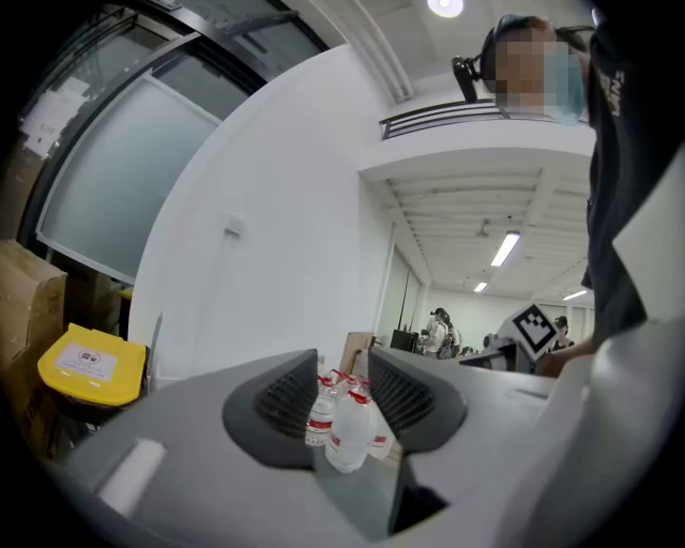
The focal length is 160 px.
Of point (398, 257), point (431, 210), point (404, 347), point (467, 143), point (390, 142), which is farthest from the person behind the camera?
point (398, 257)

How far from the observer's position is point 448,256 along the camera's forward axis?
3.225 metres

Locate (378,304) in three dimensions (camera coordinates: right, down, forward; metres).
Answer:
(0.433, 0.445, 2.233)

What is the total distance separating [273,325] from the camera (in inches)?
39.01

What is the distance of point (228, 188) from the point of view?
0.704m

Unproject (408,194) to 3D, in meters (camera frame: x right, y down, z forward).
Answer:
(0.875, -1.141, 2.118)

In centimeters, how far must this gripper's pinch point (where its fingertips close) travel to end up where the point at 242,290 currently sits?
93.9

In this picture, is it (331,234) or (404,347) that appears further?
(404,347)

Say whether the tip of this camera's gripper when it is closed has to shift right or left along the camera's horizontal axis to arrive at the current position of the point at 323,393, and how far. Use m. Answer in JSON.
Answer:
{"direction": "left", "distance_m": 0.151}

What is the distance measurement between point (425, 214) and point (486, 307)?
439.3 centimetres

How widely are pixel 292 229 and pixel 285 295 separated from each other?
46.8 cm

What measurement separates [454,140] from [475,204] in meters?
1.058

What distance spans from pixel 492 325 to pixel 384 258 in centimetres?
490.7

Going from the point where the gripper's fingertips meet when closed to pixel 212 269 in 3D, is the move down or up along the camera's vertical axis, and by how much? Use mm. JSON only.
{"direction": "up", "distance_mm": 73}

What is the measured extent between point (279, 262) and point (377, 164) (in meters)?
1.447

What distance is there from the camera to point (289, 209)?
3.429ft

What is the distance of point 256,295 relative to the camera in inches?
35.29

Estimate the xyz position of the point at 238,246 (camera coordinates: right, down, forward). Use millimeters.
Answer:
(-609, -147, 792)

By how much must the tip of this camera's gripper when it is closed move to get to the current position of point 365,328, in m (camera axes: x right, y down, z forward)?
(0.222, 0.656, 1.900)

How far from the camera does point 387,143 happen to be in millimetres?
1537

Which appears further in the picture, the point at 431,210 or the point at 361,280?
the point at 431,210

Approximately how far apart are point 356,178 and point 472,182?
1.401 m

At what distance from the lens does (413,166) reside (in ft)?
4.636

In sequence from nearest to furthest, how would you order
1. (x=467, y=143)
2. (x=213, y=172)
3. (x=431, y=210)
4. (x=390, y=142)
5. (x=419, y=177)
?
(x=213, y=172), (x=467, y=143), (x=390, y=142), (x=419, y=177), (x=431, y=210)

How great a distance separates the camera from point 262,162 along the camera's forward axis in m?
0.833

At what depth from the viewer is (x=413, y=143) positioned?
1341 mm

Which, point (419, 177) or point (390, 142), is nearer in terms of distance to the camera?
point (390, 142)
